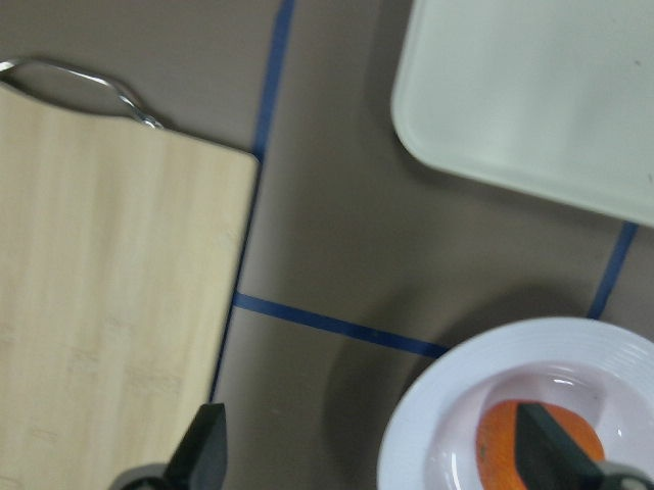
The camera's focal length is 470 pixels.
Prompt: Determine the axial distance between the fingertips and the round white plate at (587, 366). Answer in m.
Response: about 0.167 m

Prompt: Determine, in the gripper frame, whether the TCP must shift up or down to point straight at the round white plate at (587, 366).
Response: down

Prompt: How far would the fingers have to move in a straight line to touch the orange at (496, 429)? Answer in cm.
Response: about 20.6 cm

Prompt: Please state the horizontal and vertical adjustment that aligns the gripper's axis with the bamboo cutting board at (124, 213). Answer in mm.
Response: 161 mm left; 60 mm up

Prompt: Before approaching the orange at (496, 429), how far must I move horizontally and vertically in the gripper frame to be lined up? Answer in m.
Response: 0.101 m right; 0.086 m down

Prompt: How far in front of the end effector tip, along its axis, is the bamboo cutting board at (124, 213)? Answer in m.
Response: about 0.185 m

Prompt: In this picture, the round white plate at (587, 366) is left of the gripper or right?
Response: right

